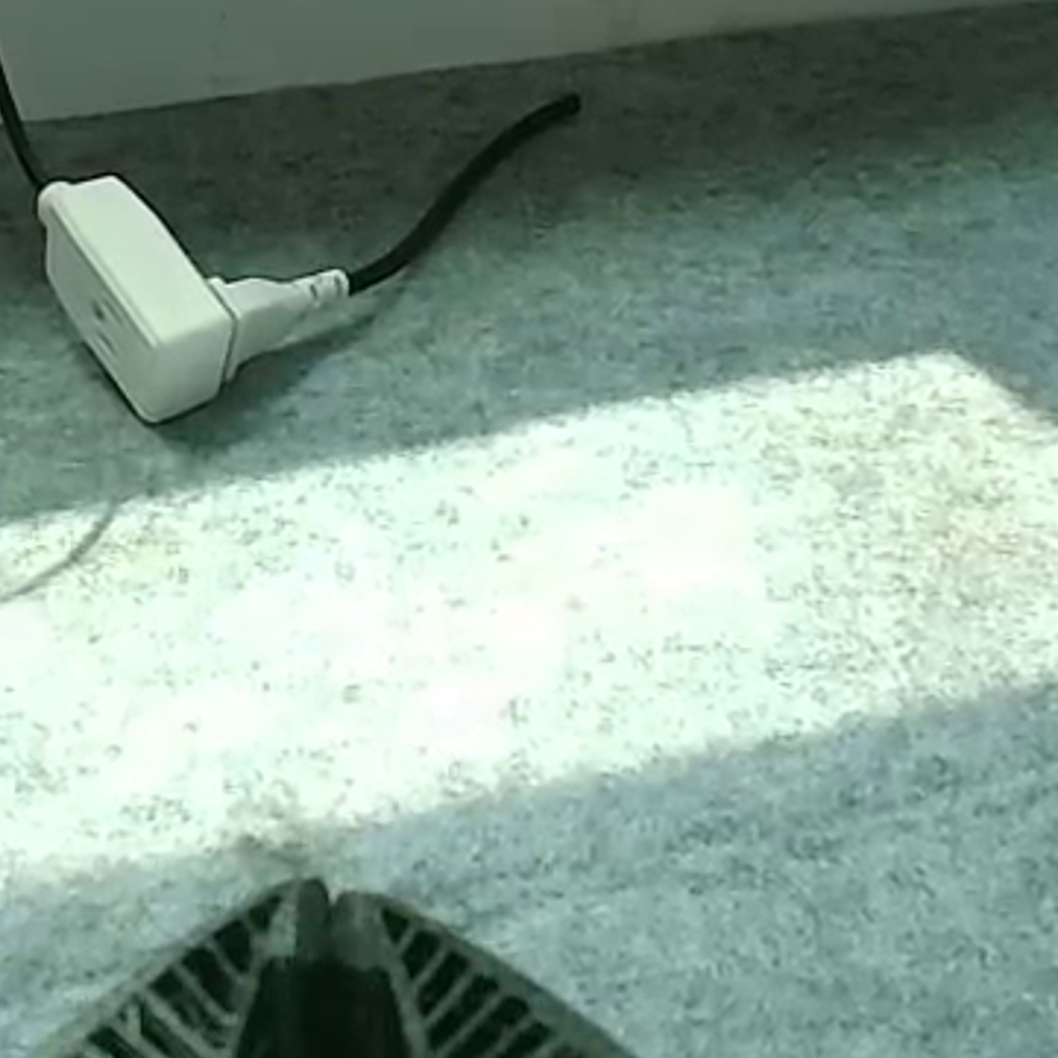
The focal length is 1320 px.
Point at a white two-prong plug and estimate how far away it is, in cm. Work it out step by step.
Pixel: (168, 329)
Edges: (113, 177), (251, 359)
Size in pixels = √((251 − 113)² + (359 − 177)²) = 228 px
Actual size ≈ 5.0 cm
Depth = focal length × actual size ÷ size in pixels = 1320 × 5.0 ÷ 228 = 28.9 cm
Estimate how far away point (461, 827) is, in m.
0.228
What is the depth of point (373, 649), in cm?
25.5
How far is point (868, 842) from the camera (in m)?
0.226
